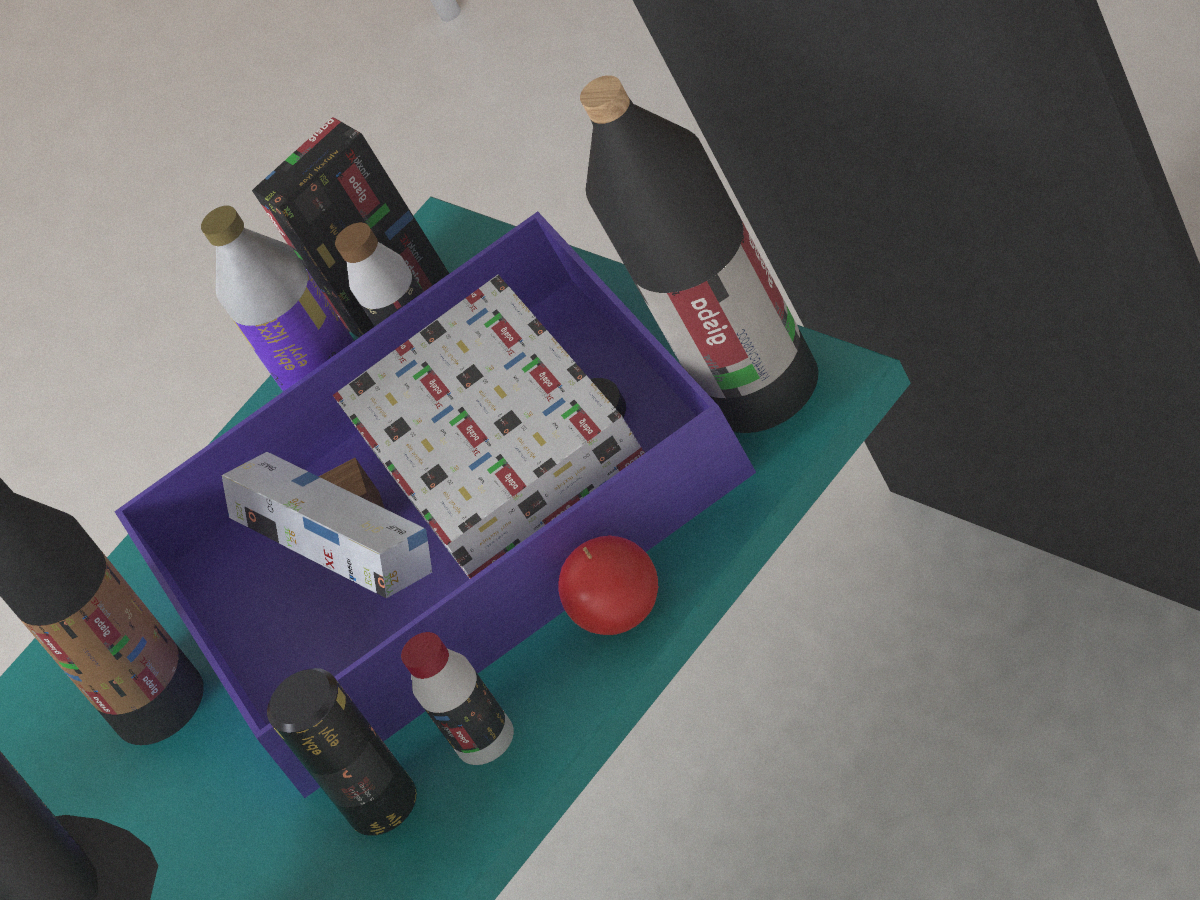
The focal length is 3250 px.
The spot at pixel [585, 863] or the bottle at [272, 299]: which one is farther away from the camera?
spot at pixel [585, 863]
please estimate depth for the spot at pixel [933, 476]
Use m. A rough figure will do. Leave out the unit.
3.2
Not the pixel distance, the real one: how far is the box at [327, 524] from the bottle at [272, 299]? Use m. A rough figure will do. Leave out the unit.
0.2
